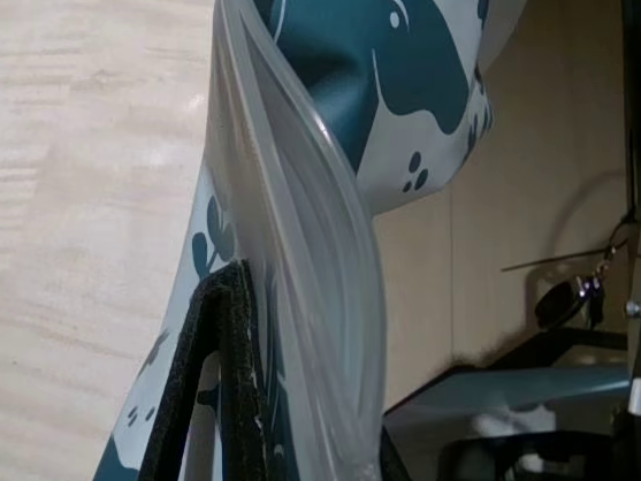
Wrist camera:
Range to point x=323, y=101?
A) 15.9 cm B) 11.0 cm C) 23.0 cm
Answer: B
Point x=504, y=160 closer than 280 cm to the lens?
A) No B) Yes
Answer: B
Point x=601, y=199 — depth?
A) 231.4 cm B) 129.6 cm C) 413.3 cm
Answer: B
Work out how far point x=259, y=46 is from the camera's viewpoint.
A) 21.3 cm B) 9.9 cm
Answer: B
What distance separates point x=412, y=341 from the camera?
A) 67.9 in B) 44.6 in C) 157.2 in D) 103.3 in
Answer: B
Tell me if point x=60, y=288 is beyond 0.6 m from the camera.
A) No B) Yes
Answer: A
